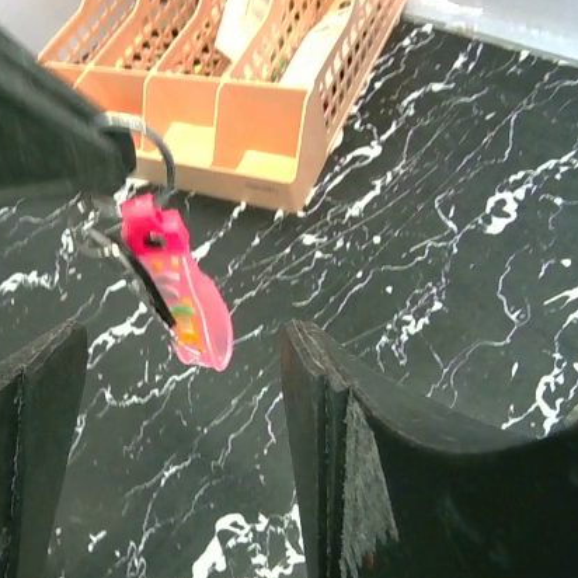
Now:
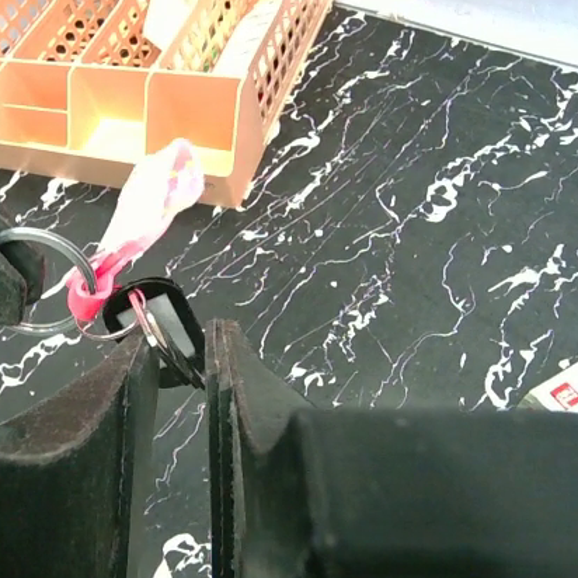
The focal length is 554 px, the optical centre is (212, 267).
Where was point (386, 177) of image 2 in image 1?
[446, 188]
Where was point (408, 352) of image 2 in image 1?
[460, 359]
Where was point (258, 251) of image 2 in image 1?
[317, 255]
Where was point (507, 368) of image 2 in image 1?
[559, 379]
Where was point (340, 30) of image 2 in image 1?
[406, 42]
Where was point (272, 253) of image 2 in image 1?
[331, 257]
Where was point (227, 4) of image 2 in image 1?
[297, 16]
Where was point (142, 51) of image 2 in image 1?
[213, 60]
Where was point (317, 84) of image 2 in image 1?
[382, 95]
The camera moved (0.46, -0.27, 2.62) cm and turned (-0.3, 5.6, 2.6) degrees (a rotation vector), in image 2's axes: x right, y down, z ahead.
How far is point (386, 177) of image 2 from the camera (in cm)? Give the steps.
Match in image 1: (446, 188)
Lens distortion: small
With the camera's turn undone = (446, 188) rotated by (0.3, -5.6, -2.6) degrees = (381, 179)
Shift in x = 381 - 386 = -5 px, too small to triangulate
Estimated depth: about 45.3 cm
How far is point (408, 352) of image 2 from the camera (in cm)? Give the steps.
Match in image 1: (460, 359)
Lens distortion: small
With the camera's turn undone = (460, 359) rotated by (0.3, -5.6, -2.6) degrees = (401, 343)
Shift in y = 343 - 352 = -9 px, too small to triangulate
Estimated depth: about 37.0 cm
